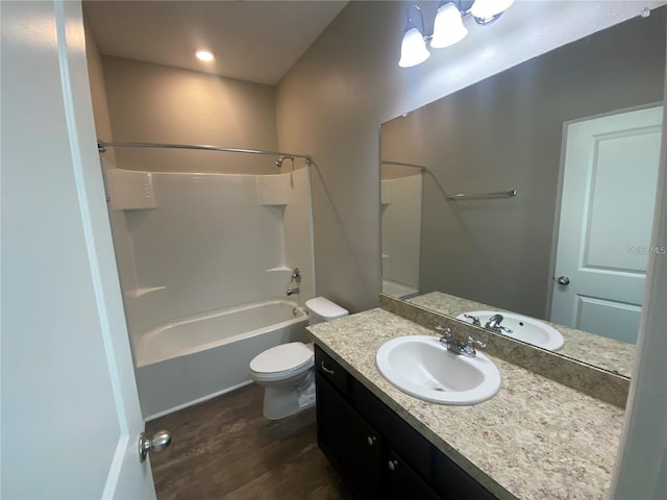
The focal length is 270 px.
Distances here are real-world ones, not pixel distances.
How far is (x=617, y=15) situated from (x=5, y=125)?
1415mm

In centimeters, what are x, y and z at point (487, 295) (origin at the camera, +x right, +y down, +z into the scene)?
(69, 20, 121)

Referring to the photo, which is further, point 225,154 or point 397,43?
point 225,154

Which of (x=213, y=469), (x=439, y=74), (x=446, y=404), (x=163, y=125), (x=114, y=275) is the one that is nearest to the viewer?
(x=114, y=275)

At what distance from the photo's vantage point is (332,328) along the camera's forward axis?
1.45m

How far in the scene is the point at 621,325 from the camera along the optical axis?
0.86 metres

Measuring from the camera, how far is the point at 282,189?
2949 mm

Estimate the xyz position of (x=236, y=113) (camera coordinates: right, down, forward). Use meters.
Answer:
(-1.03, -1.45, 2.87)

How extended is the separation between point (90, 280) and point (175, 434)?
6.13 ft

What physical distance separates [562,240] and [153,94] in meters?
3.23

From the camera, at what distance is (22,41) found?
35 centimetres

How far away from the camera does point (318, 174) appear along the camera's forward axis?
7.65 feet

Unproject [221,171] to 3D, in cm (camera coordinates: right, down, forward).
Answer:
(-120, -84, 290)

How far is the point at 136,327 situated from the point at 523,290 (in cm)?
272

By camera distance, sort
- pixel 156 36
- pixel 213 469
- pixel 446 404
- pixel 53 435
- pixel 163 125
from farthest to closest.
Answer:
pixel 163 125
pixel 156 36
pixel 213 469
pixel 446 404
pixel 53 435

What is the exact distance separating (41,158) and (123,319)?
1.49 feet

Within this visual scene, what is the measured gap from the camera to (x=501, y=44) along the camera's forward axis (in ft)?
3.48

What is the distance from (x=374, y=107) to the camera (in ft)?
5.53

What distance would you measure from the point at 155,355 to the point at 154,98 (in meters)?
2.29

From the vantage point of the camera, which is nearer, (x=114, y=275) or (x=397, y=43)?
(x=114, y=275)

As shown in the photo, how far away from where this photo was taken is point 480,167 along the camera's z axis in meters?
1.20

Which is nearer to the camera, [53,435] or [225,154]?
[53,435]

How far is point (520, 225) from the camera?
109 centimetres
